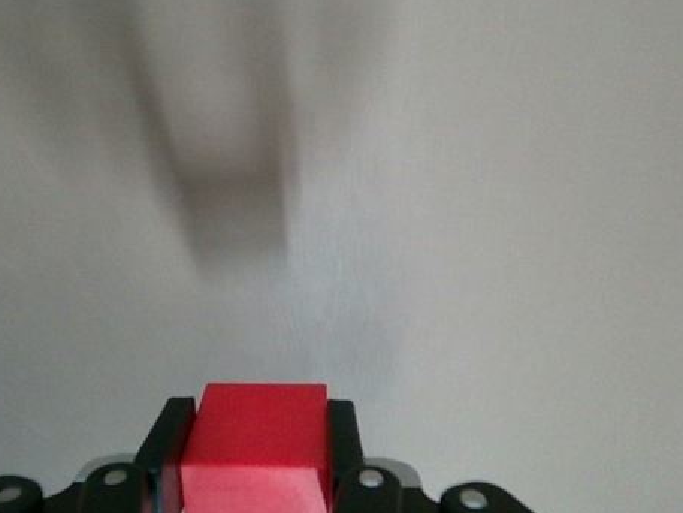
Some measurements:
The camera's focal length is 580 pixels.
Query: Find the real distance, not the image one, between the red cube at (256, 474) and the spot at pixel (206, 20). Give it in inches. Number only.
Result: 5.2
Query: What's the depth of the red cube at (256, 474) in this frame? Give it in inches. Number only.
Result: 4.9
Query: what is distance of the spot at pixel (525, 428) to the camera
Give it in inches. Number only.
Result: 10.6
Query: Let me know the depth of the spot at pixel (23, 106). Give it in inches. Number only.
Result: 7.1
Query: Could you tell me how far apart the spot at pixel (153, 136) and the spot at pixel (202, 283) really are? Give it in inches. Number only.
Result: 2.3
Query: What's the range from the camera to the spot at pixel (281, 85)? Give it in inches. Number only.
Result: 7.4
